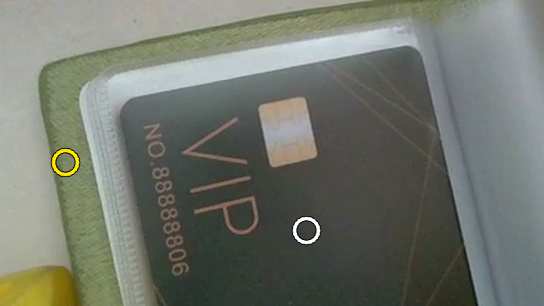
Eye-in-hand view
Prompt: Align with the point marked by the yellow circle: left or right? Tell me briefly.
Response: Going by the photo, left.

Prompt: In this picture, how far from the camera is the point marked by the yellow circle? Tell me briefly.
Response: About 9.8 cm.

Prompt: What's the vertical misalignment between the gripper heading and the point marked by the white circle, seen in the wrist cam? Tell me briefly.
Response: Nudge it 0.7 cm up.

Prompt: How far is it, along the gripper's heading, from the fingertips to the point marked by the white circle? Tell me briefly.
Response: It's 0.8 cm.

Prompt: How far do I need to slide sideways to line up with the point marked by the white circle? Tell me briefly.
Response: Close to 0.7 cm to the left.

